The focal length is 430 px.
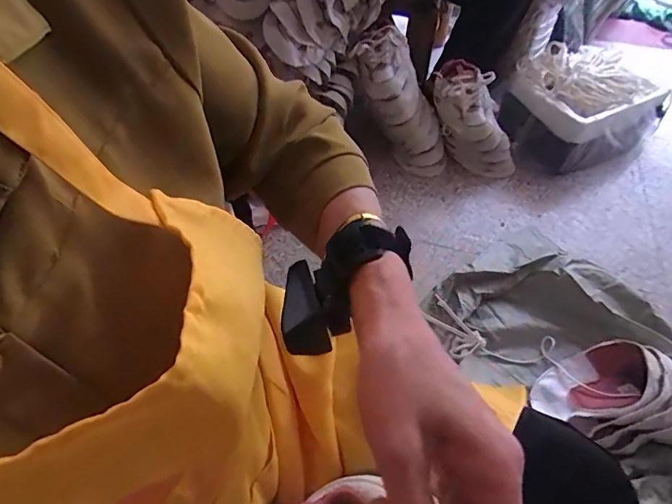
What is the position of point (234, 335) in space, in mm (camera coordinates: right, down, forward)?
(-46, 38, 198)

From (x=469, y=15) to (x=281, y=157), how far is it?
3.086 feet

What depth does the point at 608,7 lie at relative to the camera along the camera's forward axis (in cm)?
107.9

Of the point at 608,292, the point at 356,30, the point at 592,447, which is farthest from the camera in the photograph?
the point at 356,30

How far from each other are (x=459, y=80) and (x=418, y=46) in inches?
8.07

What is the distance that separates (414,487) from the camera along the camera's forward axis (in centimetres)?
17.4

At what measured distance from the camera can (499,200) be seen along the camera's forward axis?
0.95 metres

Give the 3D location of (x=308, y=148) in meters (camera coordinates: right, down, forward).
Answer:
(-0.019, -0.070, 0.294)

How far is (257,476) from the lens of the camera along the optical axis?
27.3 centimetres

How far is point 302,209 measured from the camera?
310mm

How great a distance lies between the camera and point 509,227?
90.5 cm

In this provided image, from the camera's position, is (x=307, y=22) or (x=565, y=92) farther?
(x=565, y=92)

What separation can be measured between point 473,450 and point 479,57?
1070mm

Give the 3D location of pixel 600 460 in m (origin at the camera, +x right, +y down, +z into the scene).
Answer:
(0.182, 0.143, 0.298)

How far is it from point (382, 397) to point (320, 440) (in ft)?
0.43

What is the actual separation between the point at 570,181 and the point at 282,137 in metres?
0.81

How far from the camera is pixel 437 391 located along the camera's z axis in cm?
18.3

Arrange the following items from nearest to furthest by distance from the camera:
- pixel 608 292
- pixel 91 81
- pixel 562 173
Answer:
1. pixel 91 81
2. pixel 608 292
3. pixel 562 173

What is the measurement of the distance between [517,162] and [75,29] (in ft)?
3.23

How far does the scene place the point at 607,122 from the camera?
2.820 feet

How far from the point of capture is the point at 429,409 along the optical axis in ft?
0.59
